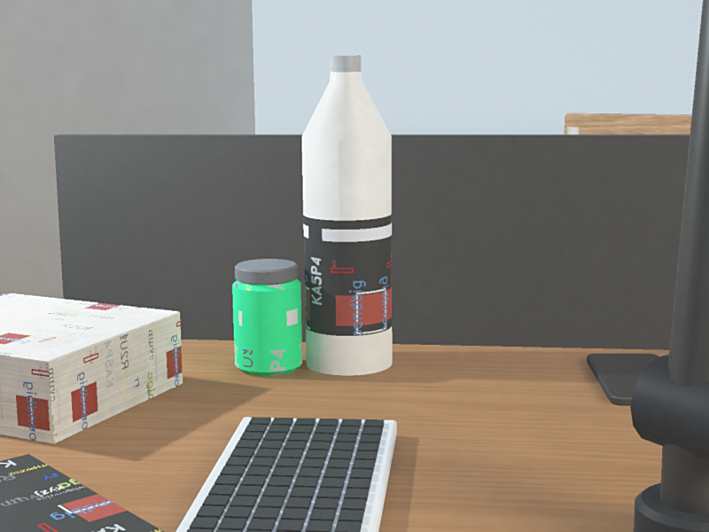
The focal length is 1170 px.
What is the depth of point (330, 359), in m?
1.157
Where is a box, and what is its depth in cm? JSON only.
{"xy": [80, 363], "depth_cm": 98.8}
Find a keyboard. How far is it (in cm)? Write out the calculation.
Pixel: (298, 477)
Endpoints: (210, 474), (388, 474)
Span in pixels = 388 - 210 = 178 px
Physical span: about 13.1 cm
Distance = focal length * physical span / span in pixels = 1170 * 13.1 / 178 = 86.1 cm
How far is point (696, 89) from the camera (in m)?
0.706
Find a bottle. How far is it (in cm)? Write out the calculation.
Pixel: (347, 228)
Endpoints: (346, 55), (346, 374)
Span in pixels = 374 - 55 = 319 px
Physical span: about 31.1 cm
Distance = focal length * physical span / span in pixels = 1170 * 31.1 / 319 = 114.1 cm
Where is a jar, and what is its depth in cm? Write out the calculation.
Pixel: (267, 317)
Endpoints: (266, 259), (268, 376)
Span in pixels = sqrt((268 - 266)^2 + (376 - 259)^2) = 117 px
Physical span: about 11.6 cm
Distance = focal length * physical span / span in pixels = 1170 * 11.6 / 117 = 116.0 cm
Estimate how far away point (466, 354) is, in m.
1.229
